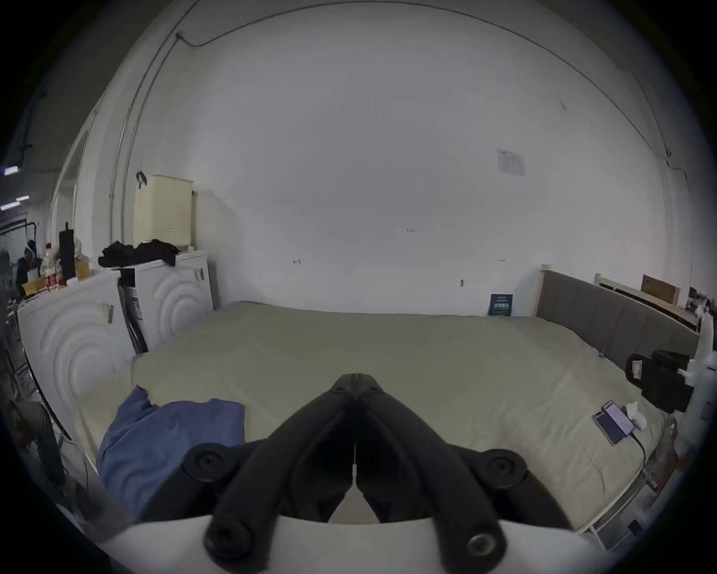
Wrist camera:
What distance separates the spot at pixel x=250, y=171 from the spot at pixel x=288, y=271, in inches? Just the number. 27.4
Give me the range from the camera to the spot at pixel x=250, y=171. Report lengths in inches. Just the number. 43.0
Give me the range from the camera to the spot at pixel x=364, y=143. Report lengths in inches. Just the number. 40.2
